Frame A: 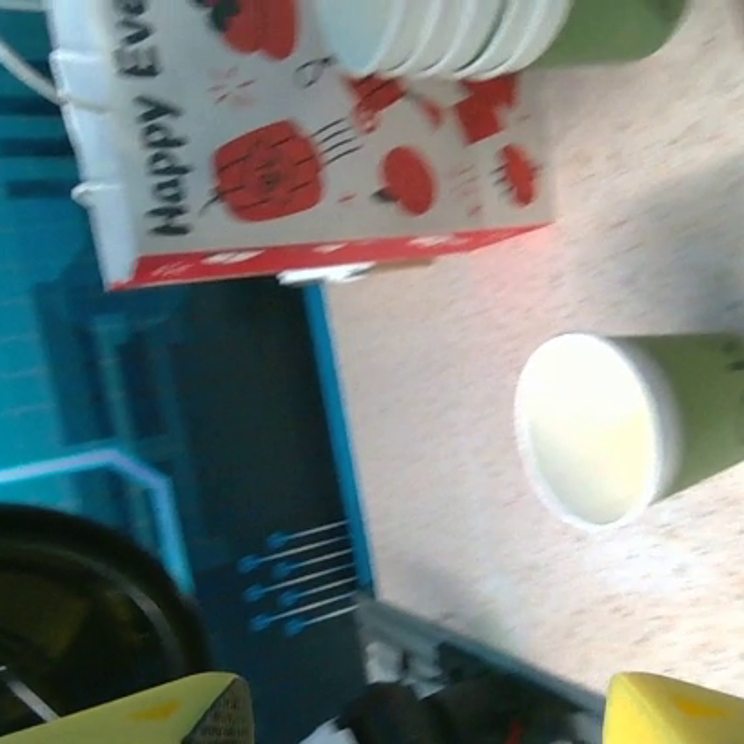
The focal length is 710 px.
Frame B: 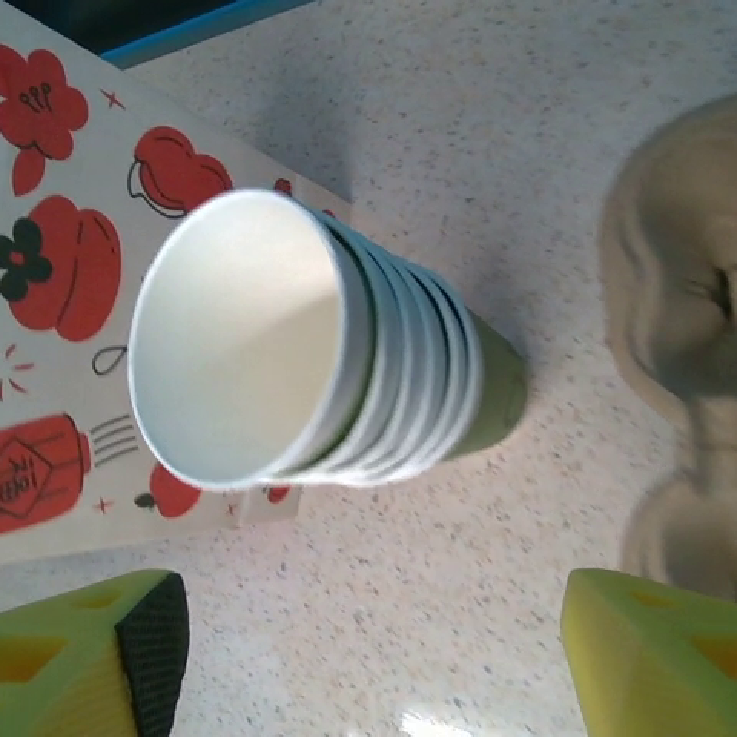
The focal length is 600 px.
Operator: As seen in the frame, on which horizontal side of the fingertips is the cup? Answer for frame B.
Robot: left
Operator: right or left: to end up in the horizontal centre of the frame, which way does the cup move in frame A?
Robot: left
